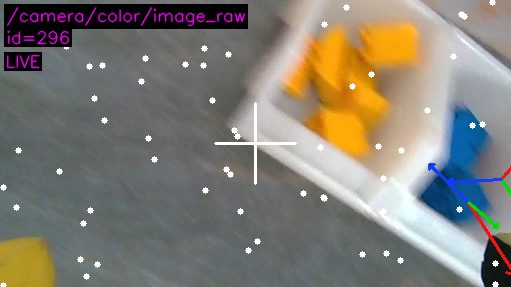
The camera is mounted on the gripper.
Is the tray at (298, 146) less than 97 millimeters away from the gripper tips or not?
no
